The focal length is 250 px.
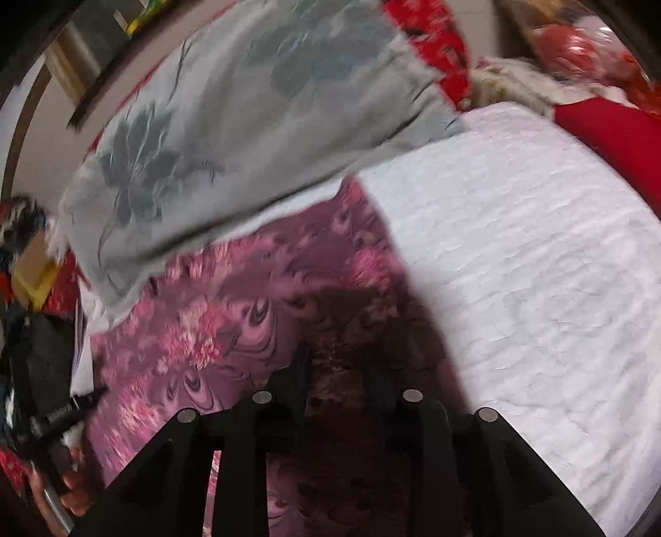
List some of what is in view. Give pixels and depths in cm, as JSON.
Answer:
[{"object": "white cover", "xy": [537, 289], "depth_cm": 10.6}]

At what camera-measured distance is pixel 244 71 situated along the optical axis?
173 millimetres

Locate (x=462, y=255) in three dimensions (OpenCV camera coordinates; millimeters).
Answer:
(78, -16, 141)

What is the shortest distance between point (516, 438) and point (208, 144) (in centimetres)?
30.7

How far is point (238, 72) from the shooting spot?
17.3 centimetres

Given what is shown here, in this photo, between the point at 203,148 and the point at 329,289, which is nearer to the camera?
the point at 329,289

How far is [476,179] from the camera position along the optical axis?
0.169 metres

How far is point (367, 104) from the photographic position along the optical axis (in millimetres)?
198

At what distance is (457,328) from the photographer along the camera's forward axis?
119 millimetres

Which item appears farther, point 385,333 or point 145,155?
point 145,155

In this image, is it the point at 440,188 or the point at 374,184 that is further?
the point at 374,184

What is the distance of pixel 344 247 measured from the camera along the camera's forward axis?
0.163 m

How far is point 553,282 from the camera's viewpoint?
0.102 meters

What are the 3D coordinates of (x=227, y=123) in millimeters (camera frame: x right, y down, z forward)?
(-105, -155, 200)

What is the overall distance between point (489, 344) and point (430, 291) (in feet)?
0.151

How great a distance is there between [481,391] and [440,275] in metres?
0.071

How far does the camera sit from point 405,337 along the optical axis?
0.123 m

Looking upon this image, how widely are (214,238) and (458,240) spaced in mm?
259
